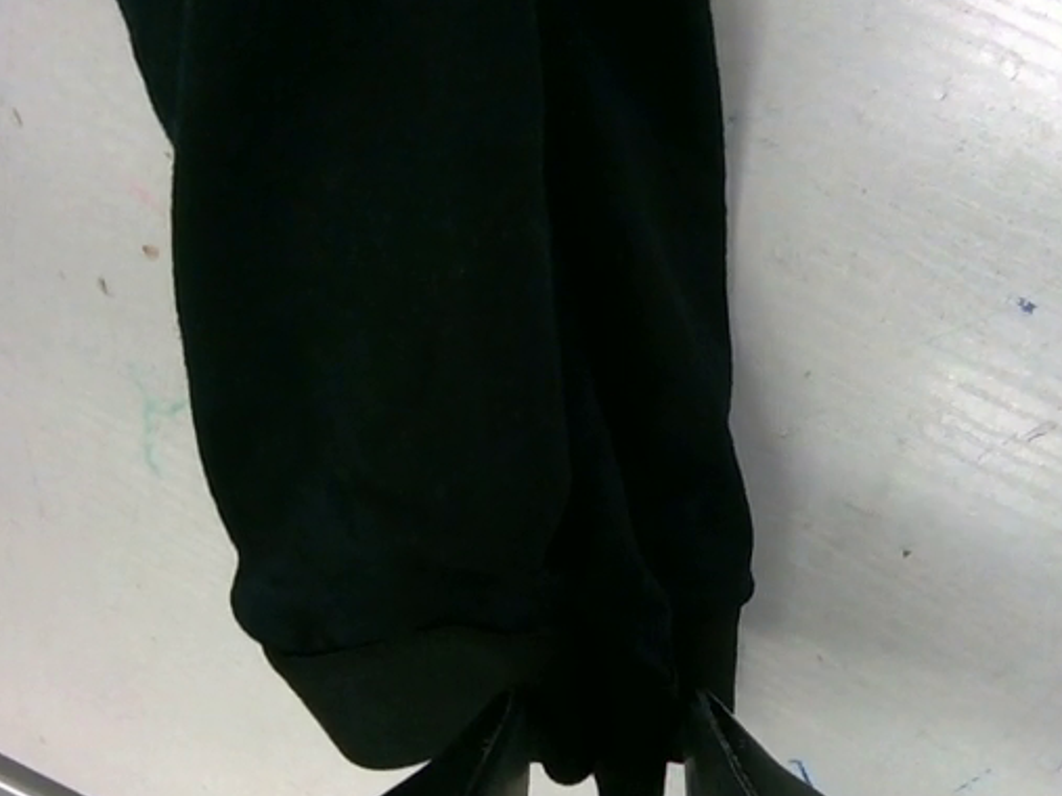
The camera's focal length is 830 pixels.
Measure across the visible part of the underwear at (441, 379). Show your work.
Real size ≈ 8.7 cm
Opposite edges: (192, 397), (729, 360)
Size in pixels = sqrt((729 - 192)^2 + (397 - 360)^2) = 538 px
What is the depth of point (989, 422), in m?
0.124
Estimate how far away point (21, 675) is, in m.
0.240
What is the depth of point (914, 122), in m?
0.107
